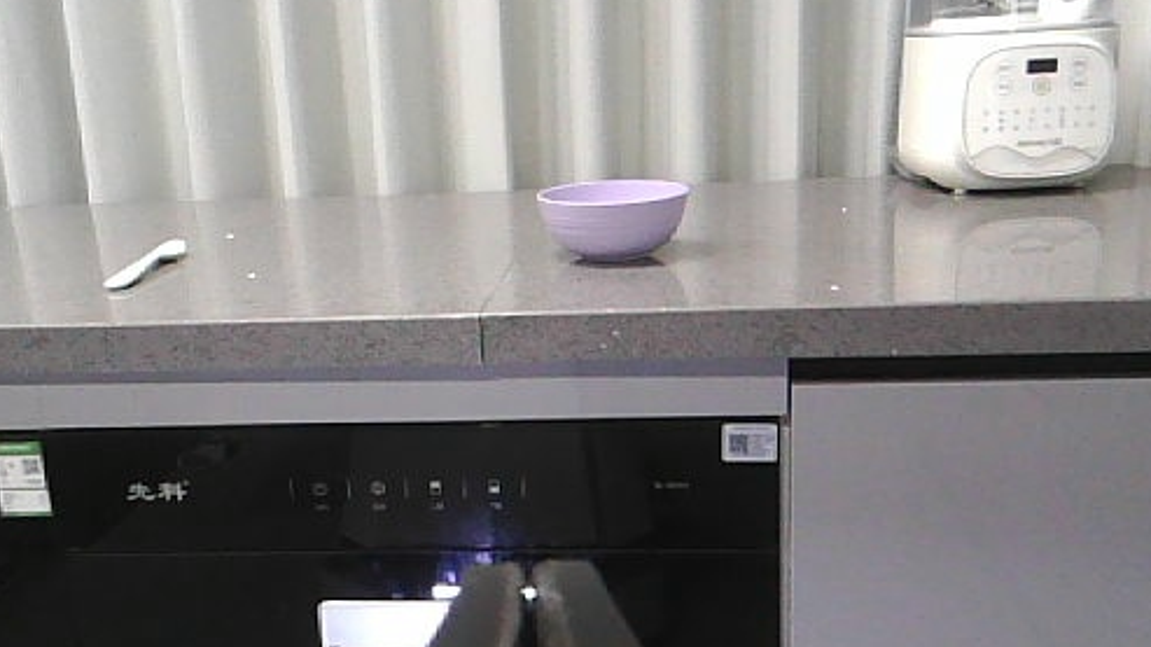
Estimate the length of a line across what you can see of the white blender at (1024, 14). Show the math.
Physical size ≈ 22.7 cm
Endpoints: (907, 14), (1112, 14)
Size in pixels = 1112 - 907 = 205 px
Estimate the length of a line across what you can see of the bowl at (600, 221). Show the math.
Physical size ≈ 11.5 cm
Endpoints: (545, 221), (680, 221)
Size in pixels = 680 - 545 = 135 px
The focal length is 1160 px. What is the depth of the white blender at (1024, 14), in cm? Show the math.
Depth = focal length * physical size / size in pixels = 1160 * 22.7 / 205 = 128.4 cm
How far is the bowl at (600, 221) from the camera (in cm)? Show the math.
Depth = focal length * physical size / size in pixels = 1160 * 11.5 / 135 = 98.8 cm
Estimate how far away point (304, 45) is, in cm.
146.7
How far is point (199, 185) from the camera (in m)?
1.521
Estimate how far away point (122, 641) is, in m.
0.985
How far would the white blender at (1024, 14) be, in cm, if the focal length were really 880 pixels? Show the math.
Depth = focal length * physical size / size in pixels = 880 * 22.7 / 205 = 97.4 cm
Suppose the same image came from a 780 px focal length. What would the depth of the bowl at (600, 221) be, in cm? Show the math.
Depth = focal length * physical size / size in pixels = 780 * 11.5 / 135 = 66.4 cm
